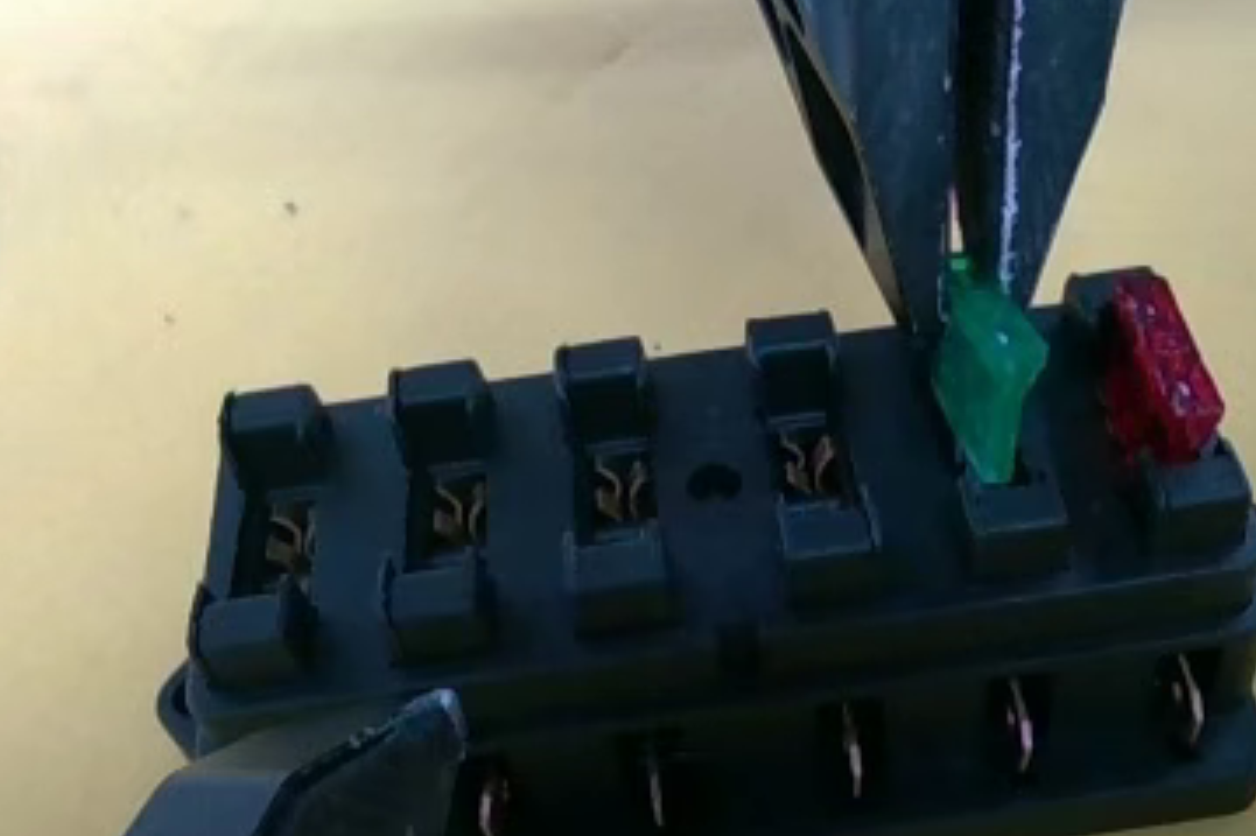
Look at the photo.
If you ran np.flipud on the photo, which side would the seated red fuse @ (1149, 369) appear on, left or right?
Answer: right
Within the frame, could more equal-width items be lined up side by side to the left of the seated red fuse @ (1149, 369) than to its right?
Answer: yes
